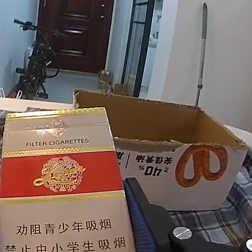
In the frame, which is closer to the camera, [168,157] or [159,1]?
[168,157]

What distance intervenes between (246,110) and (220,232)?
1829 millimetres

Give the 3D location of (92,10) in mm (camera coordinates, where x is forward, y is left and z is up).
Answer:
(3822, 470, 1856)

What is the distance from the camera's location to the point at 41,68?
2.444 m

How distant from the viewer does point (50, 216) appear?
0.096 m

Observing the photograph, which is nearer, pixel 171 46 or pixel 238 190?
pixel 238 190

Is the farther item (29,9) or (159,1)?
(29,9)

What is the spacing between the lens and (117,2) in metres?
3.715

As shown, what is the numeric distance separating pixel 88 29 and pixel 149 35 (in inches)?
69.98

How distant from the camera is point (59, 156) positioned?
0.114 meters

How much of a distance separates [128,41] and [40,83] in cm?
125.8

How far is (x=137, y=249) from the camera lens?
9.1 cm

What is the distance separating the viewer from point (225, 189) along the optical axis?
1.007 ft

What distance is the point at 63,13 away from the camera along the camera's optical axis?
3748mm

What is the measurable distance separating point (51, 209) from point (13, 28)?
2601mm

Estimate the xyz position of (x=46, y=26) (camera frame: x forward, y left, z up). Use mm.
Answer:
(3764, 1221, 1613)

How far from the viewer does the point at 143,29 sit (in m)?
2.524
